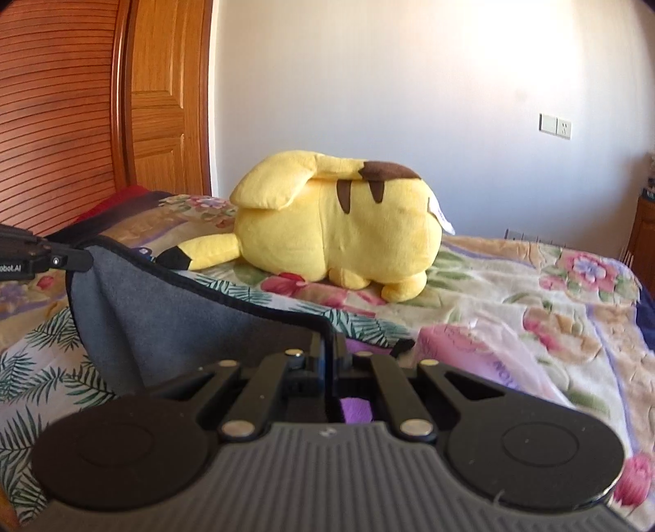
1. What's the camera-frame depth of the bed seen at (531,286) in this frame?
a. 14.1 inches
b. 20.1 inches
b
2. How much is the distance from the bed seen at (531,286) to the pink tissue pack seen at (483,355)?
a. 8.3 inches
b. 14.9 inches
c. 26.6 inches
b
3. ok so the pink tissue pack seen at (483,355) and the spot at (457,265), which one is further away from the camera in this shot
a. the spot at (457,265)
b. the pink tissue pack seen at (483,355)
a
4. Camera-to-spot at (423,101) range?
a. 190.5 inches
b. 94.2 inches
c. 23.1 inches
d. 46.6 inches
d
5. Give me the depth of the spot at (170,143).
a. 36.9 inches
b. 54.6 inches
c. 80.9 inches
b
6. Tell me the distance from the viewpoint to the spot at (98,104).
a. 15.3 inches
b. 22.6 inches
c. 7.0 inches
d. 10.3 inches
b
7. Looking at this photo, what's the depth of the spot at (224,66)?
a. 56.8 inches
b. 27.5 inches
a
